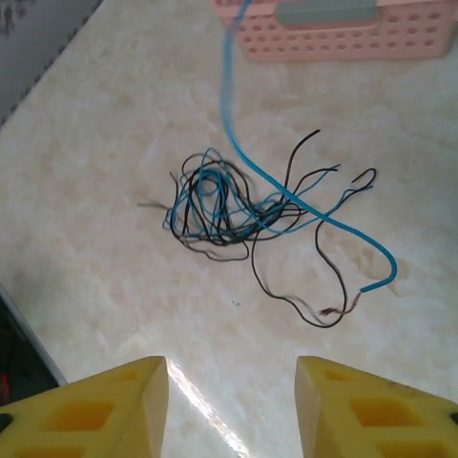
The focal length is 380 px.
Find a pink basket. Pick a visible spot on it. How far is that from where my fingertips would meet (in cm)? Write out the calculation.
Where the fingertips would meet: at (232, 374), depth: about 9.3 cm
Pink basket: at (343, 34), depth: about 32.3 cm
Forward = object depth - fingertip depth = 32.3 - 9.3 = 23.0 cm
Right of the fingertips: about 9.8 cm
Down from the fingertips: about -20.8 cm
Straight-line distance = sqrt(forward^2 + right^2 + down^2) = sqrt(23.0^2 + 9.8^2 + (-20.8)^2) = 32.5 cm
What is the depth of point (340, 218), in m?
0.325
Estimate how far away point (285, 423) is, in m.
0.296
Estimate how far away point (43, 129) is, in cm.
49.5
